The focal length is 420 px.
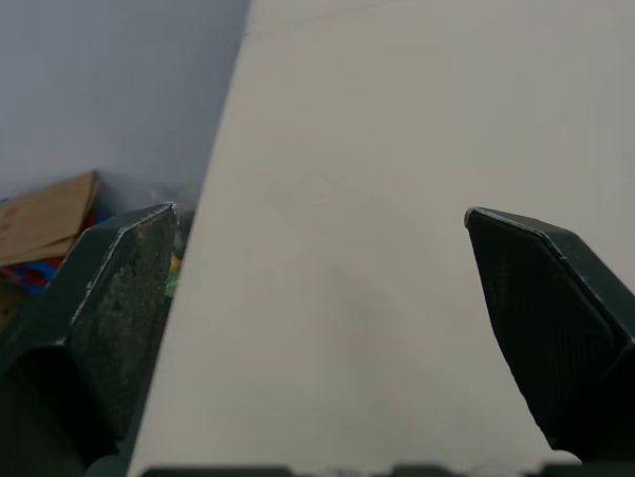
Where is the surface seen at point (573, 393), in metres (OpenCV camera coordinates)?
(0.039, 0.024, 0.063)

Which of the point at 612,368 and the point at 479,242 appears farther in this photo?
the point at 479,242

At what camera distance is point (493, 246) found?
0.283 feet

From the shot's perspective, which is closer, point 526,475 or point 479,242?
point 526,475

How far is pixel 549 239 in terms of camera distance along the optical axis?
0.228ft

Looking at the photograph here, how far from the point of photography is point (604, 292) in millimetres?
61

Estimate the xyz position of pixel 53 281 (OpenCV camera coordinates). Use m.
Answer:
(-0.039, 0.006, 0.060)

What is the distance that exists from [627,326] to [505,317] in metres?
0.026

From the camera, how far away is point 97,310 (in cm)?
6.0

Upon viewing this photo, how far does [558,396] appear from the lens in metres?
0.067

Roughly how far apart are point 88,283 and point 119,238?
0.012 metres

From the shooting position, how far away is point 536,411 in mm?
72

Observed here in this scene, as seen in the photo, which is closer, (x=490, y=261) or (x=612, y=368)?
(x=612, y=368)

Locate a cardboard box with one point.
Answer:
[37, 216]

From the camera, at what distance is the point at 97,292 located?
2.36 inches

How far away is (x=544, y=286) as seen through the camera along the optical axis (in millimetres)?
69

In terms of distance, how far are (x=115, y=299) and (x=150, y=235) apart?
0.021 metres
